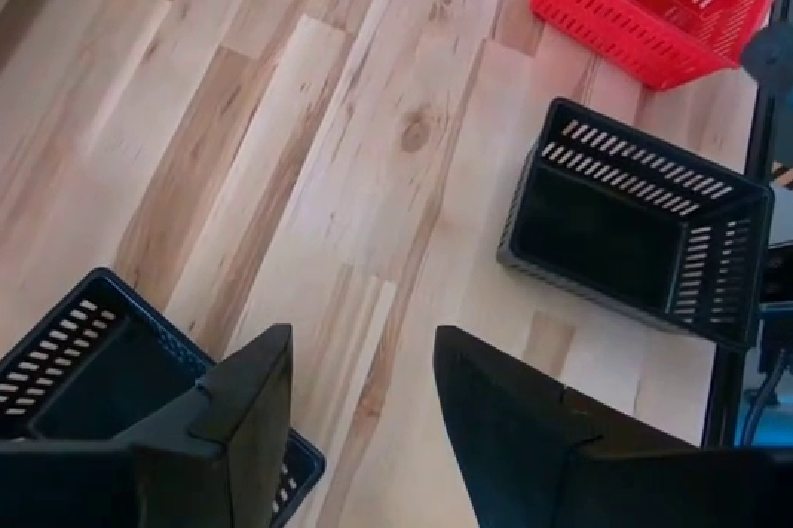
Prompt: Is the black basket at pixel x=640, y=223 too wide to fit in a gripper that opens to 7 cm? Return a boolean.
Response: True

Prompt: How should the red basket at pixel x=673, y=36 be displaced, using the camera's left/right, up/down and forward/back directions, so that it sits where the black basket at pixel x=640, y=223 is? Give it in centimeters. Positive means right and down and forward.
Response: (-0.5, +12.5, +2.8)

